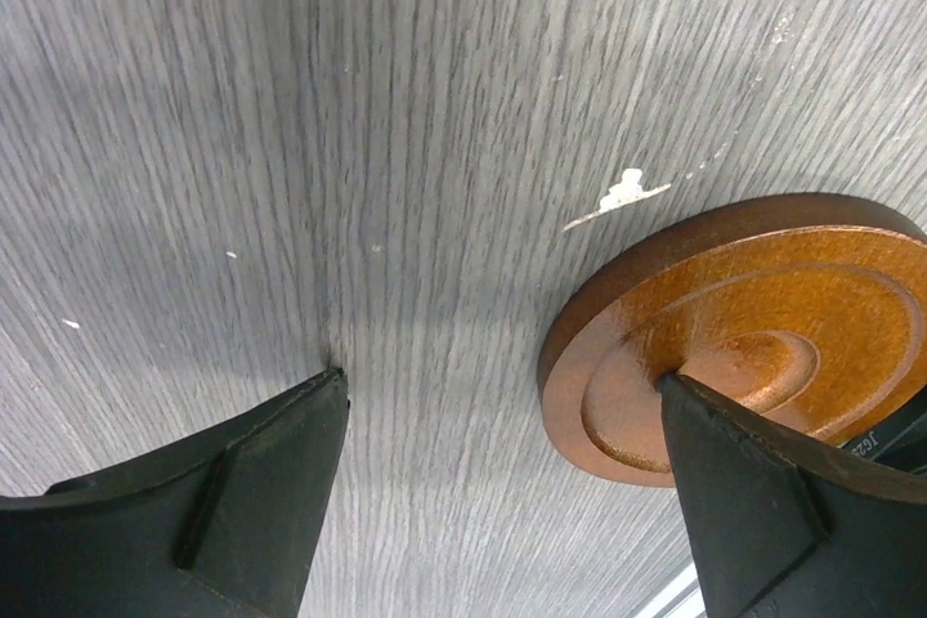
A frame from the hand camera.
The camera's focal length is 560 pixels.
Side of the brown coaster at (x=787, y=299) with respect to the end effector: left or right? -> Looks like right.
